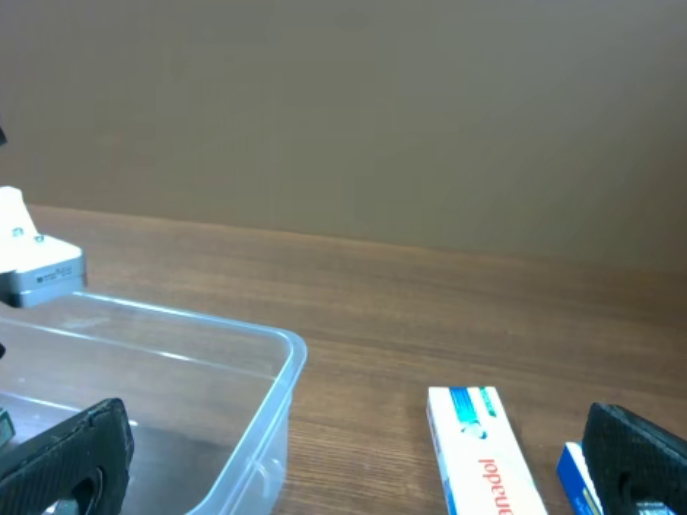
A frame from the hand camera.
In this image, the white box near (489, 486) sits on the gripper's right.
The lateral move that lines the hand up with the container near (202, 371) is twelve centimetres to the left.
From the hand camera's perspective, the white box near (489, 486) is offset from the gripper centerline by seventeen centimetres down.
Along the gripper's pointing direction, the container near (202, 371) lies ahead of the fingertips by eighteen centimetres.
